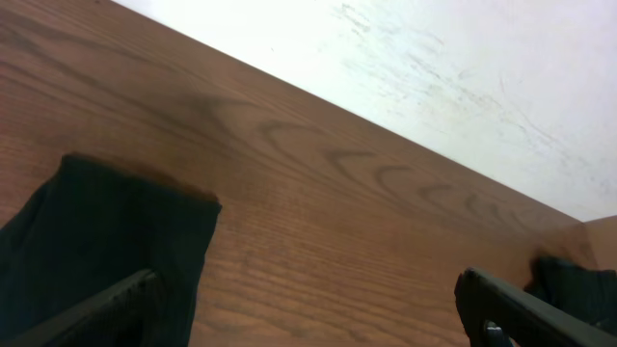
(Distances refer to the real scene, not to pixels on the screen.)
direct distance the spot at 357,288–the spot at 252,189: 191mm
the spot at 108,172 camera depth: 287mm
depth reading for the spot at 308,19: 393mm
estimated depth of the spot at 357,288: 414mm
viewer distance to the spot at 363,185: 491mm
